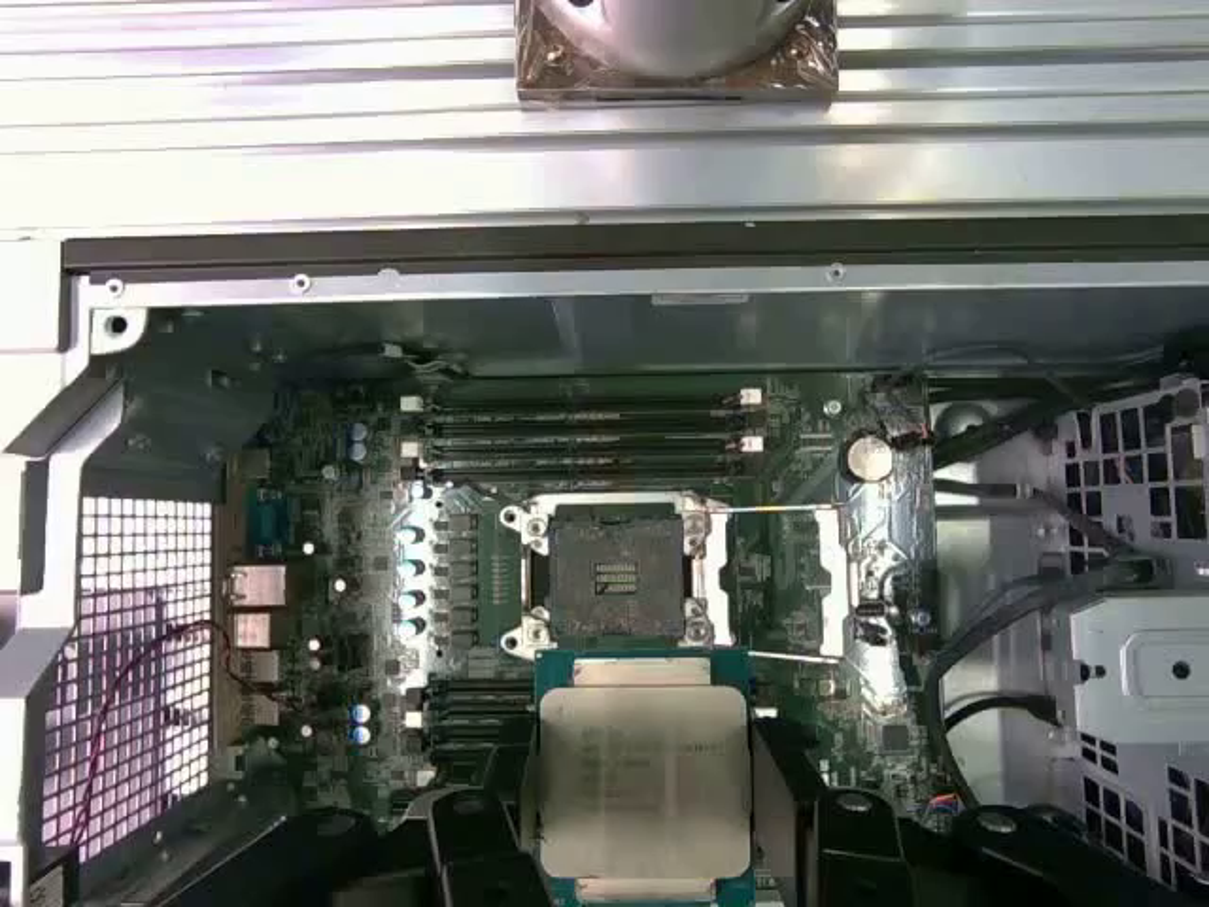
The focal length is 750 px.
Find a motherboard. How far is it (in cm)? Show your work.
Position in the image: (439, 530)
Opposite edges: (228, 604), (932, 589)
Span in pixels = √((932 - 228)² + (604 - 589)²) = 704 px
True span ≈ 30.2 cm
Distance = focal length × true span / span in pixels = 750 × 30.2 / 704 = 32.2 cm
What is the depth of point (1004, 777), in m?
0.338
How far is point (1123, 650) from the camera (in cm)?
24.8
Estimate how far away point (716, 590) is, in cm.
32.6
